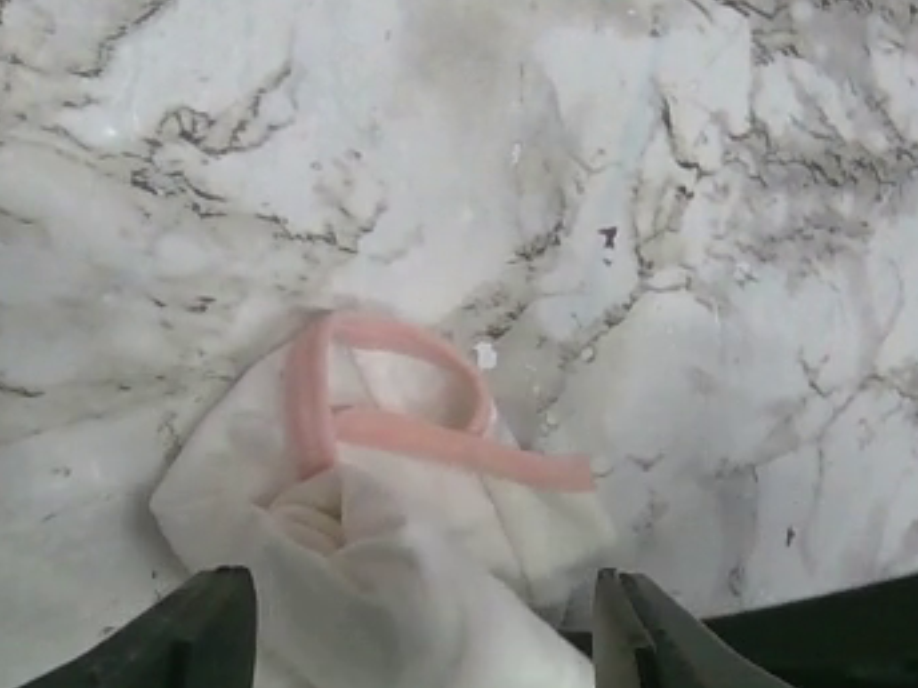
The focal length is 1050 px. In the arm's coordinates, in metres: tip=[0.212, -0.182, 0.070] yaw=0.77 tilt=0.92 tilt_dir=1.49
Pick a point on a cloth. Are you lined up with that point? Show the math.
Cloth: at (358, 476)
Going straight down, the gripper lands at: (224, 503)
Gap right in the picture ≈ 0.023 m
Gap up in the picture ≈ 0.001 m
Picture right, in the arm's axes = (cos(yaw), sin(yaw)) = (cos(0.77), sin(0.77)) = (0.718, 0.696)
Picture up, in the arm's axes = (-sin(yaw), cos(yaw)) = (-0.696, 0.718)
Move = gap right × picture right + gap up × picture up = 0.023 × (0.718, 0.696) + 0.001 × (-0.696, 0.718) = (0.016, 0.017) m
Goal = tip + move = (0.212, -0.182) + (0.016, 0.017) = (0.228, -0.165) m
Length of the move = √(0.016² + 0.017²) = 0.023 m
Lined up (within 0.02 m)? 0.023 ≥ 0.02, so no
